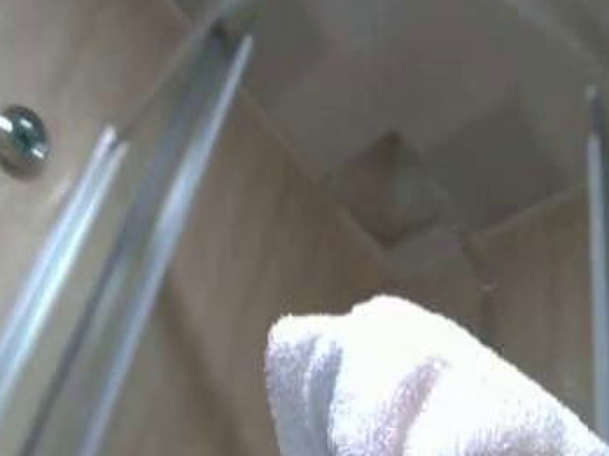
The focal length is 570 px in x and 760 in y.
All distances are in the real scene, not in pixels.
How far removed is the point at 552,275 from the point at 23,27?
3.745ft

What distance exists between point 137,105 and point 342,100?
0.465 m

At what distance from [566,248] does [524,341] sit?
0.204 m

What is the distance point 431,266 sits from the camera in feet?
4.940

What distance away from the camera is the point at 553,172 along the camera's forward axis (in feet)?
4.153

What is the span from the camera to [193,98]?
34.92 inches

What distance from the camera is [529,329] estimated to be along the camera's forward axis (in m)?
1.173

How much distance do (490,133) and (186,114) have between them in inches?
28.62

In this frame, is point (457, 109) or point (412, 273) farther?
point (412, 273)

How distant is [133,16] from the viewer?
1.362 m

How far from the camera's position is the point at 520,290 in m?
1.240

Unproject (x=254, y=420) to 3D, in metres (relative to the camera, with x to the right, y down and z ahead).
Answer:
(-0.103, 0.304, 1.186)

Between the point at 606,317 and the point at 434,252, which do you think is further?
the point at 434,252

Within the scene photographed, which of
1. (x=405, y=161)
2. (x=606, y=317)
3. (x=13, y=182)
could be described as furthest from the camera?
(x=405, y=161)

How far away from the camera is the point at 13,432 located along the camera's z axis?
0.887 metres

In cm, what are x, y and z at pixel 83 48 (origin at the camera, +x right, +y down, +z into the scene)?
(-45.5, -27.7, 125.3)

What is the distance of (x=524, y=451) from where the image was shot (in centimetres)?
17.5

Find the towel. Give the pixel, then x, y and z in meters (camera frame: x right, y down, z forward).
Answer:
(406, 402), at (0.034, 0.043, 0.182)
